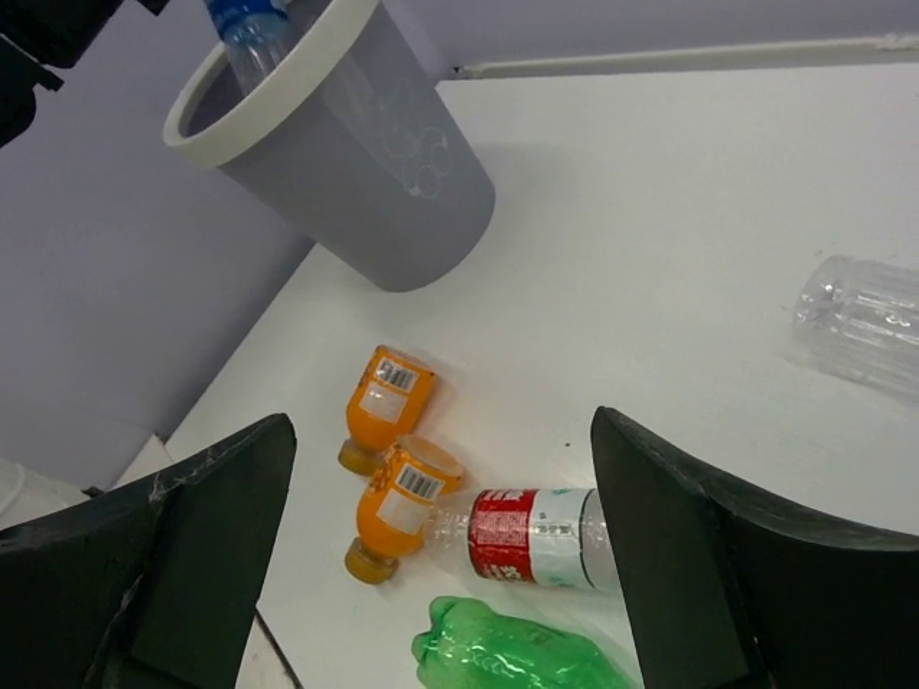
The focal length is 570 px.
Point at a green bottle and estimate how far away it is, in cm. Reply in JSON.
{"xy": [474, 646], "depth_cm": 34.5}
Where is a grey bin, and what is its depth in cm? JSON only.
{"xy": [346, 139], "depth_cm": 49.0}
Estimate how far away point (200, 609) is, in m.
0.10
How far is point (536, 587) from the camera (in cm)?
39.9
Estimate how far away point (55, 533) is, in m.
0.07
